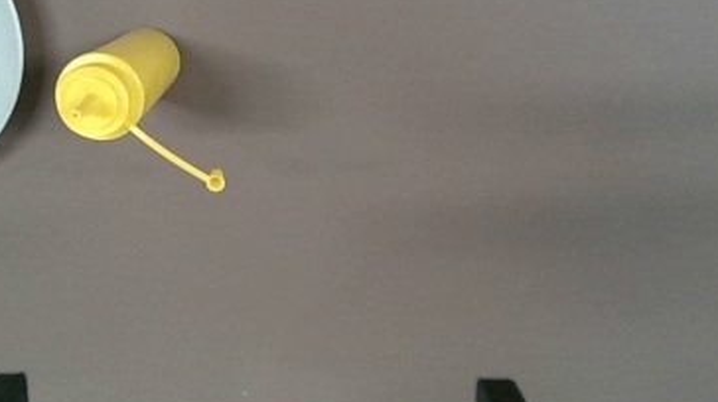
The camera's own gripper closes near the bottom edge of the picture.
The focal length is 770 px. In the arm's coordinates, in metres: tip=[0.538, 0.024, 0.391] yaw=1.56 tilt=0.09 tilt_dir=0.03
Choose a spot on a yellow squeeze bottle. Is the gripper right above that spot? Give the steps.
Yellow squeeze bottle: at (109, 85)
Where the gripper would land: (285, 89)
Gap right in the image ≈ -0.088 m
Gap up in the image ≈ 0.029 m
Image right, in the arm's axes = (cos(yaw), sin(yaw)) = (cos(1.56), sin(1.56)) = (0.011, 1.000)
Image up, in the arm's axes = (-sin(yaw), cos(yaw)) = (-1.000, 0.011)
Move = gap right · image right + gap up · image up = -0.088 · (0.011, 1.000) + 0.029 · (-1.000, 0.011) = (-0.030, -0.088) m
Goal = tip + move = (0.538, 0.024) + (-0.030, -0.088) = (0.508, -0.064) m
Length of the move = √((-0.030)² + (-0.088)²) = 0.093 m
Lined up (within 0.02 m)? 0.093 ≥ 0.02, so no
